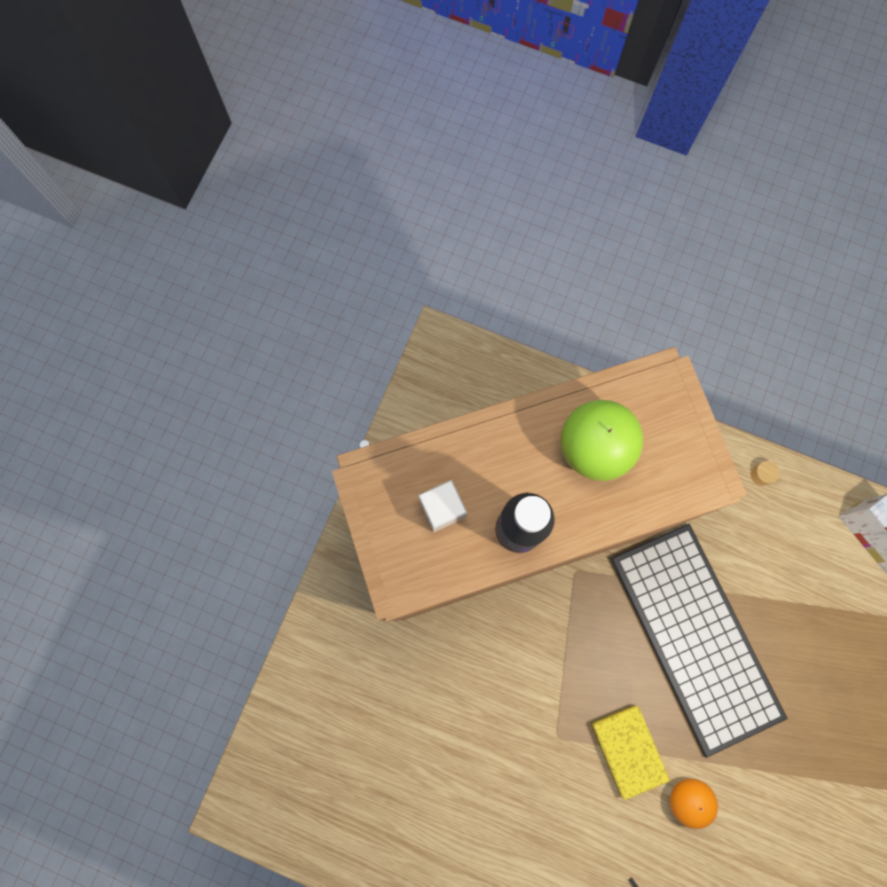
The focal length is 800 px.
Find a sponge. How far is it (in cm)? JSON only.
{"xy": [630, 751], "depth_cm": 109.6}
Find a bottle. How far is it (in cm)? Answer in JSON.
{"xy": [524, 522], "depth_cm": 69.3}
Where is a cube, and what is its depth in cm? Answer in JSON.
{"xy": [443, 506], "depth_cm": 78.3}
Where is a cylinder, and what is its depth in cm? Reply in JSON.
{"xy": [765, 473], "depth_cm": 118.1}
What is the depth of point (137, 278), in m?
2.067
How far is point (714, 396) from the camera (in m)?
2.007
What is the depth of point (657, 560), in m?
1.160
